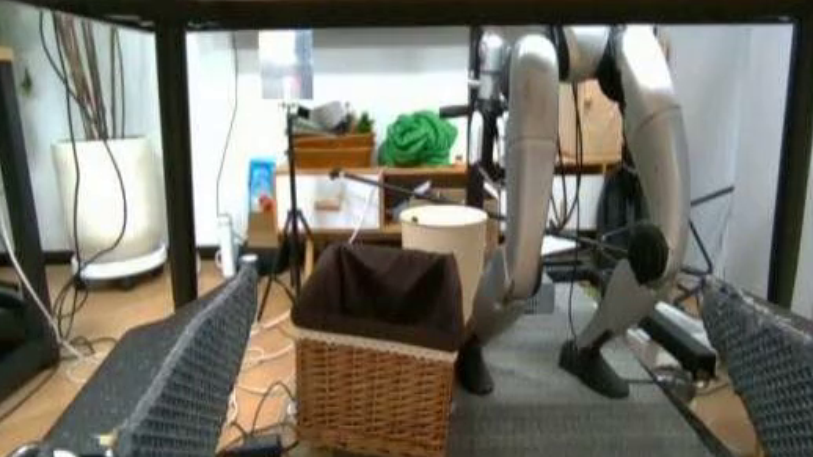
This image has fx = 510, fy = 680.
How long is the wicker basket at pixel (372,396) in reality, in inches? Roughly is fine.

11 inches

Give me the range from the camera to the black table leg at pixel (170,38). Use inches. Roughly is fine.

33 inches

